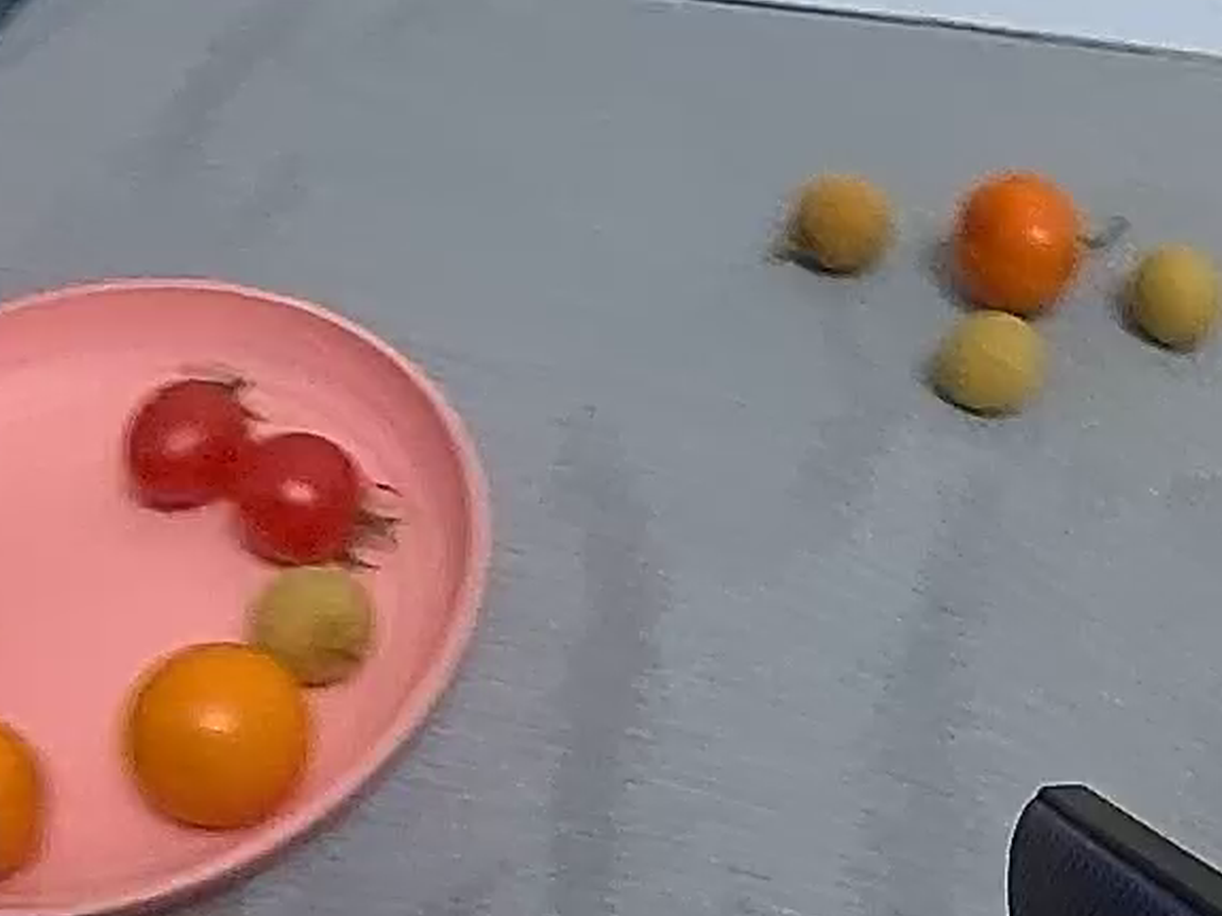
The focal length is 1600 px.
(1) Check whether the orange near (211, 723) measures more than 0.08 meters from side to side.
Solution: no
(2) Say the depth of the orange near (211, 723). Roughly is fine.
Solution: That's 32 centimeters.
